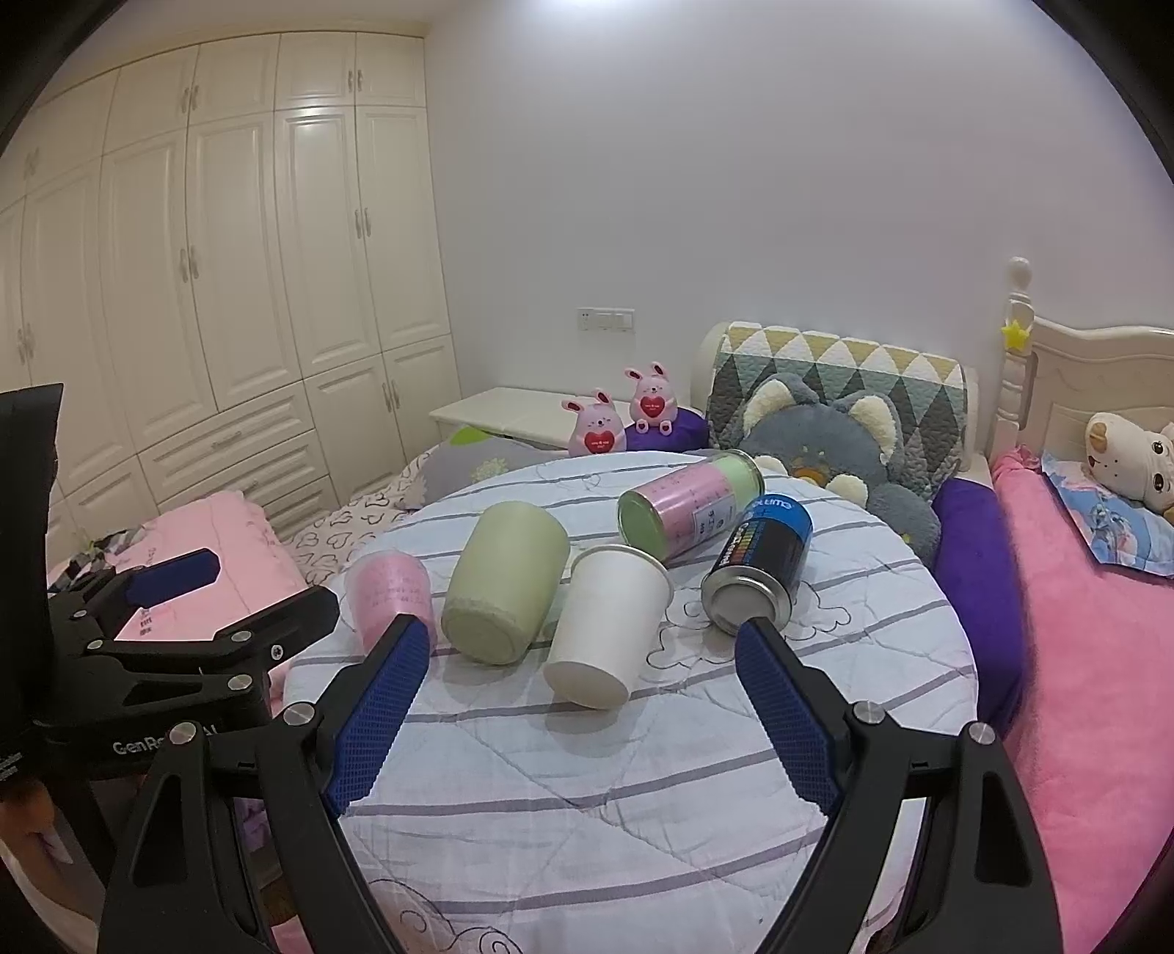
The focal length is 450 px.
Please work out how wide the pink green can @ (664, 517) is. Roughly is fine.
~6 centimeters
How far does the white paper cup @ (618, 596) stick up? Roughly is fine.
~6 centimeters
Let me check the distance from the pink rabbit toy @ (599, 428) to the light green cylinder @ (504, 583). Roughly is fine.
~60 centimeters
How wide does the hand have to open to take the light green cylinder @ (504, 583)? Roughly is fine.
~7 centimeters
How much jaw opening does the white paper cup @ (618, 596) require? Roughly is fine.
~6 centimeters
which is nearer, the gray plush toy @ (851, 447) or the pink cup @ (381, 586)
the pink cup
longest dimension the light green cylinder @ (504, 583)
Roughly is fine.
~12 centimeters
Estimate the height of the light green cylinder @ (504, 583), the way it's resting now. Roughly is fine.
~7 centimeters
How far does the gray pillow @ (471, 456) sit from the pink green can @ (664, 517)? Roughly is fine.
~107 centimeters
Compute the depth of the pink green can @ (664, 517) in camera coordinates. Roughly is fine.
~35 centimeters
